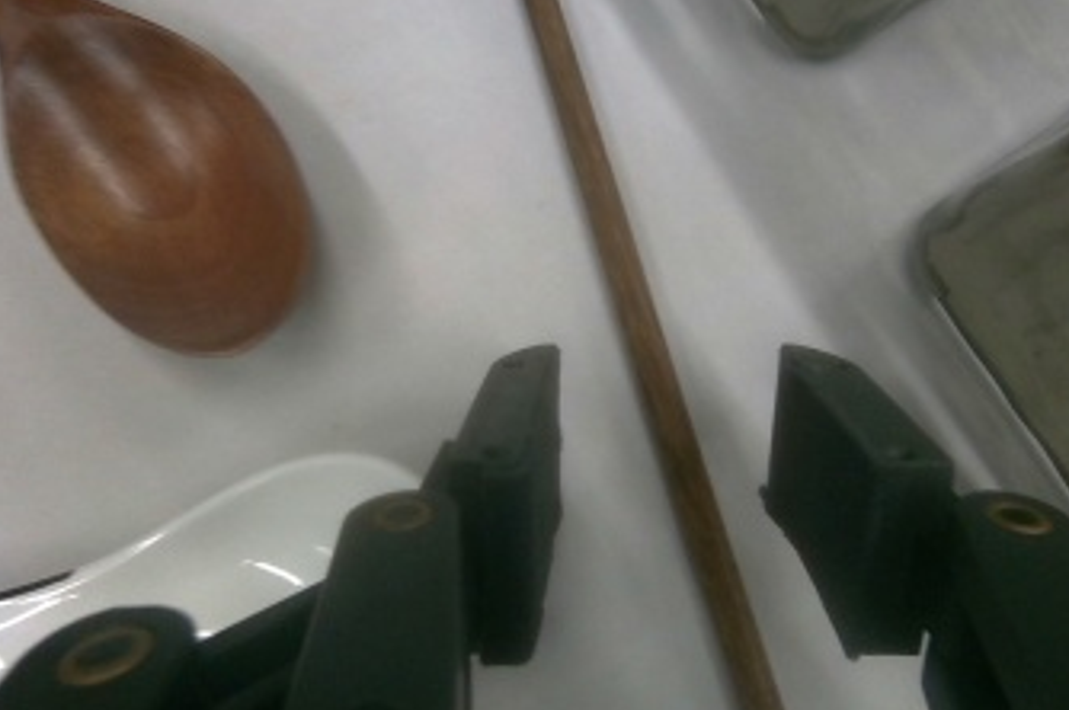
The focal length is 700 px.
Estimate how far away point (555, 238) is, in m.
0.13
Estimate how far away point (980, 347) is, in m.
0.13
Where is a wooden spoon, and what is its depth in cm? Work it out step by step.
Location: (155, 171)
Edges: (27, 200), (237, 84)
Apparent size = √((237 − 27)² + (200 − 84)²) = 240 px
True size ≈ 3.8 cm
Distance = focal length × true size / apparent size = 700 × 3.8 / 240 = 11.1 cm
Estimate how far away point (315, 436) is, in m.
0.12
